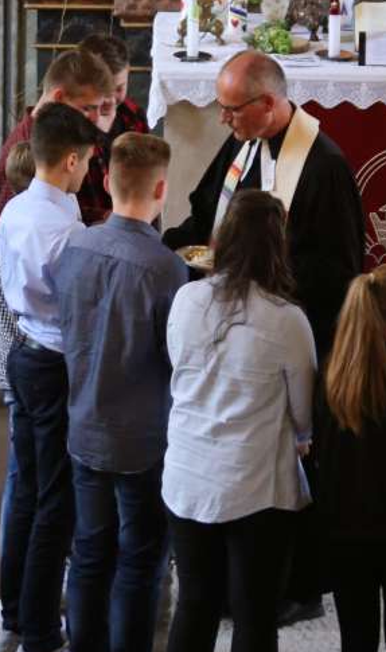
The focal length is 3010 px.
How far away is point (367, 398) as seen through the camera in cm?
712

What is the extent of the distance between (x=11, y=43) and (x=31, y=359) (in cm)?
900

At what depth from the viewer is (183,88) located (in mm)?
12297

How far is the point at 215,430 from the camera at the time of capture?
734 centimetres

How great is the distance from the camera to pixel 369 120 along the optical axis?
41.4ft

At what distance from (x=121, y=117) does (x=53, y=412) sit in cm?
264

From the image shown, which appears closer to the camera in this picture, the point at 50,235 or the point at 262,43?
the point at 50,235

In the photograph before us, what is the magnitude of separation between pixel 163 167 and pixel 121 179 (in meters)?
0.11

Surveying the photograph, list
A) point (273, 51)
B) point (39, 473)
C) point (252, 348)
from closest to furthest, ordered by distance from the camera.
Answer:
point (252, 348) < point (39, 473) < point (273, 51)

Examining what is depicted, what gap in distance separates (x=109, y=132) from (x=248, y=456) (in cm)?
363

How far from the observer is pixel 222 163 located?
9908 millimetres

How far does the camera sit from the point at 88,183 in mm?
10088

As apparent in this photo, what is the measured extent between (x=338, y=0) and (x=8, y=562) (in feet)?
16.0

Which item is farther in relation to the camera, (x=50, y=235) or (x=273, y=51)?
(x=273, y=51)

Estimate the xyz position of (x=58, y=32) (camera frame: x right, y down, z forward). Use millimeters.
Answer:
(-749, -1634, 16789)

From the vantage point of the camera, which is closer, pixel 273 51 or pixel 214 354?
pixel 214 354

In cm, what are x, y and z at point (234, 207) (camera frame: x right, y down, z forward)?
(10, -29, 730)

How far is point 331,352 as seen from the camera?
723cm

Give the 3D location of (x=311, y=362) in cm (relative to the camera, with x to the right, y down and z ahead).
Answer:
(29, 9, 732)

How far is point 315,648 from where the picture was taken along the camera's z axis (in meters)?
9.39

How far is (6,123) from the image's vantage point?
1747 centimetres

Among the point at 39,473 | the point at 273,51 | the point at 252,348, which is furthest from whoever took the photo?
the point at 273,51

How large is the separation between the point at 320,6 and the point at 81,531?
6.29 meters
